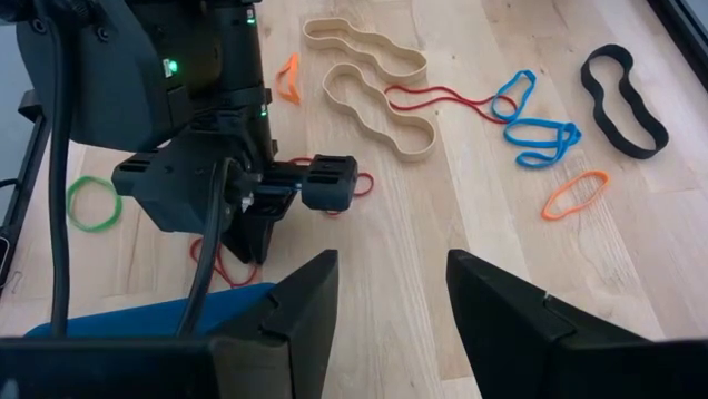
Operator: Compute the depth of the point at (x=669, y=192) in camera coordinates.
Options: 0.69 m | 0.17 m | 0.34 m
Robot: 0.34 m
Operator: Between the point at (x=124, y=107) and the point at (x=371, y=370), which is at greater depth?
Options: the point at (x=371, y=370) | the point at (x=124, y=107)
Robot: the point at (x=371, y=370)
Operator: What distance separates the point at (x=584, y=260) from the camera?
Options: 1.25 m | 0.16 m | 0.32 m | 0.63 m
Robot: 0.32 m
